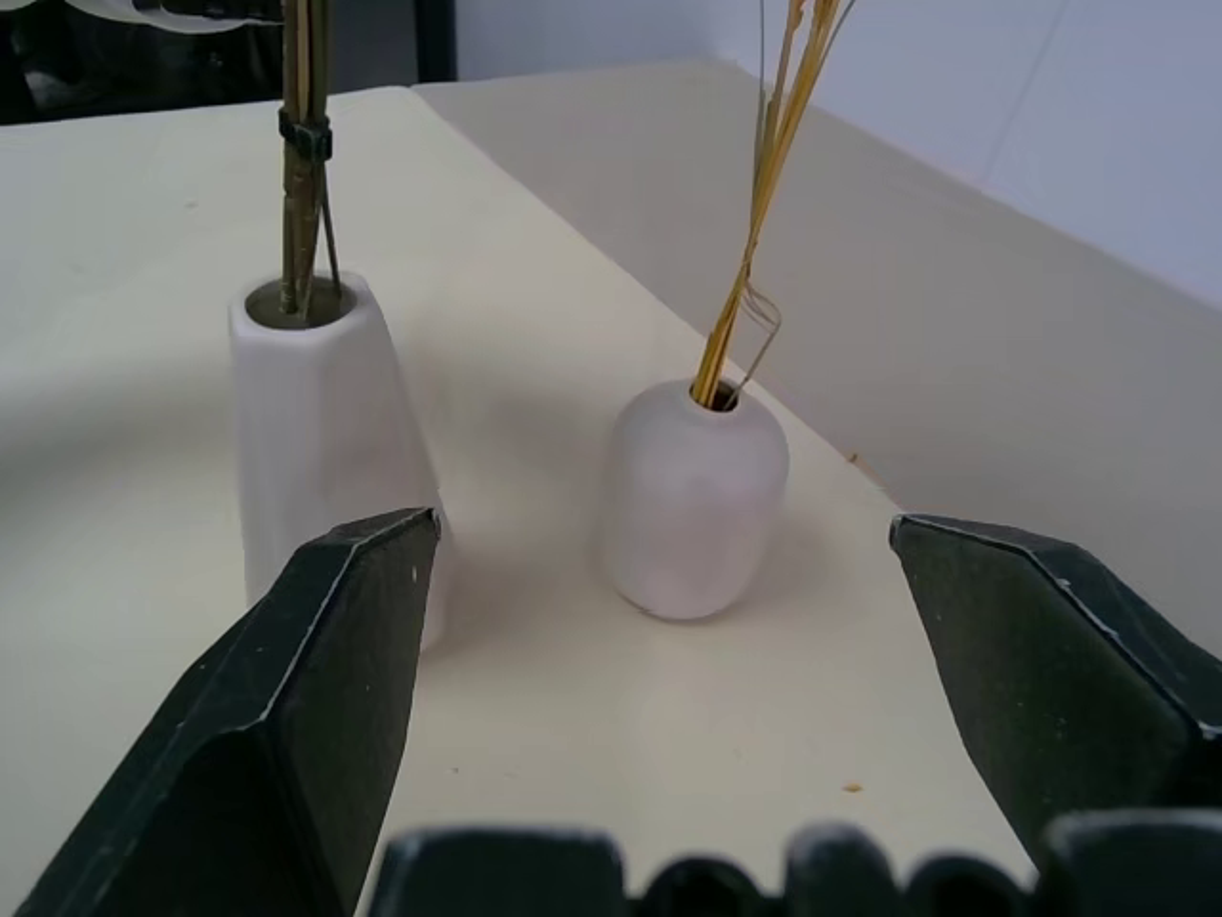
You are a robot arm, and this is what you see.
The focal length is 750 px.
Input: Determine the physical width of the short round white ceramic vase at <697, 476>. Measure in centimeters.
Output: 6.6 centimeters
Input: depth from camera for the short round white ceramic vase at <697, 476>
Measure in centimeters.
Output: 27.1 centimeters
